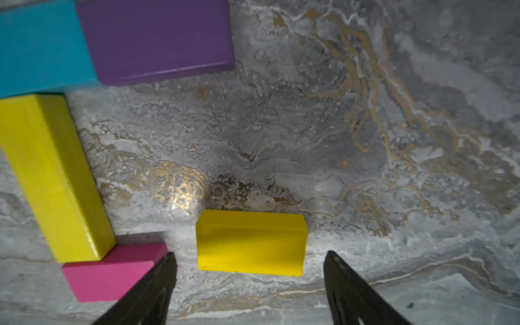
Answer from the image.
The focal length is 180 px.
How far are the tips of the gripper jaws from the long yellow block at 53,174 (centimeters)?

11.4 cm

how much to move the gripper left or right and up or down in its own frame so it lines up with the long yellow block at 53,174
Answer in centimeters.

left 10.6 cm, then up 3.8 cm

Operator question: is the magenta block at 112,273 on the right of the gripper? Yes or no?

no

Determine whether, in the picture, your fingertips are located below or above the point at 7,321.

above

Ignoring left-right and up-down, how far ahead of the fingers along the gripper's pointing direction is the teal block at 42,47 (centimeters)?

2.9 cm

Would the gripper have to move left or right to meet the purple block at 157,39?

left

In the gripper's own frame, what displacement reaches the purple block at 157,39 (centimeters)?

left 4.1 cm, then up 9.6 cm, then forward 2.8 cm

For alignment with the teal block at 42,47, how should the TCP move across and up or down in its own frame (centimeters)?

left 9.4 cm, then up 9.3 cm

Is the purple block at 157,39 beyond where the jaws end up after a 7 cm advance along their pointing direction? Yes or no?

no

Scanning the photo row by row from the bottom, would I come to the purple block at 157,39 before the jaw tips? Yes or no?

no

